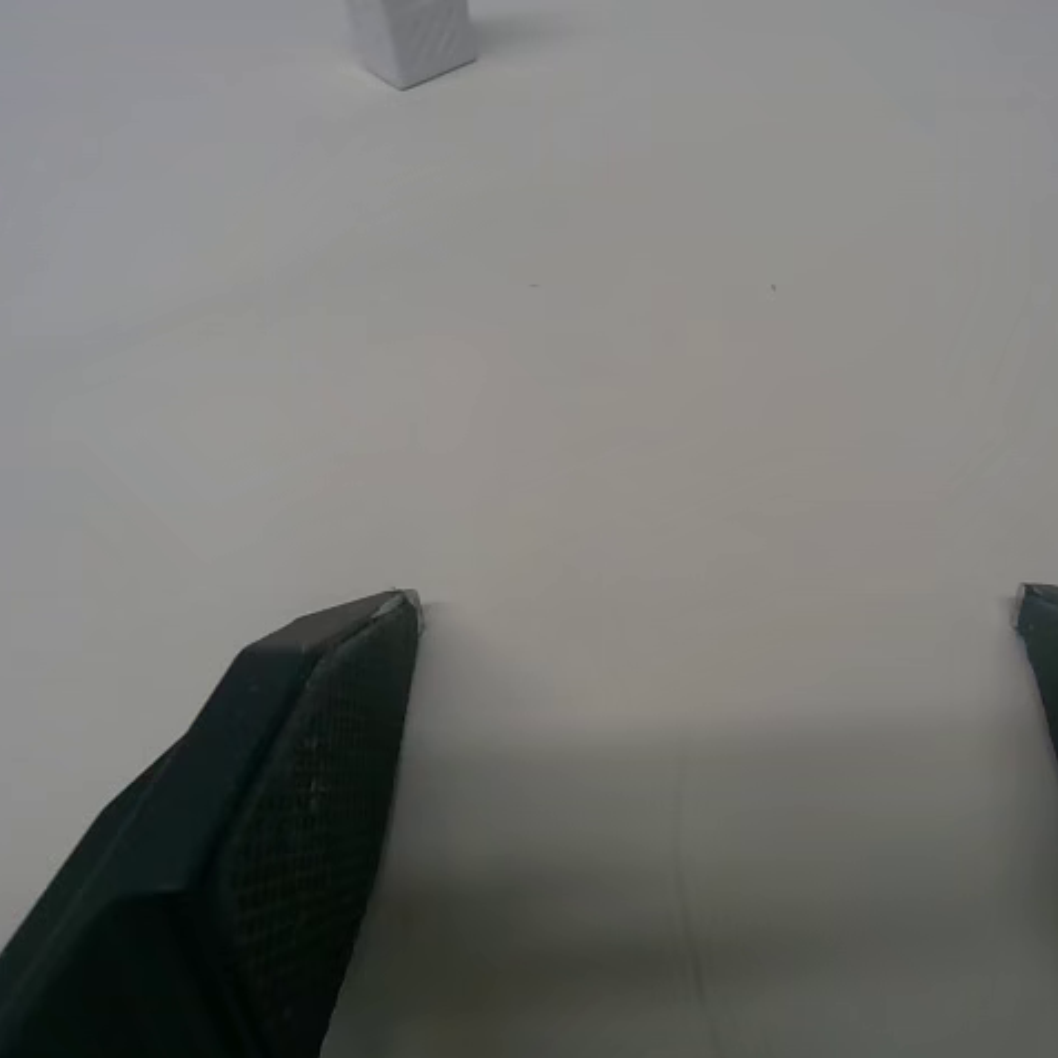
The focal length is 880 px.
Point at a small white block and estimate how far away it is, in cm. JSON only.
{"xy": [412, 36], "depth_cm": 17.4}
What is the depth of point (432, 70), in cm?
18.2
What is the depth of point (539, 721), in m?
0.10
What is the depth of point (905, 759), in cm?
9.4
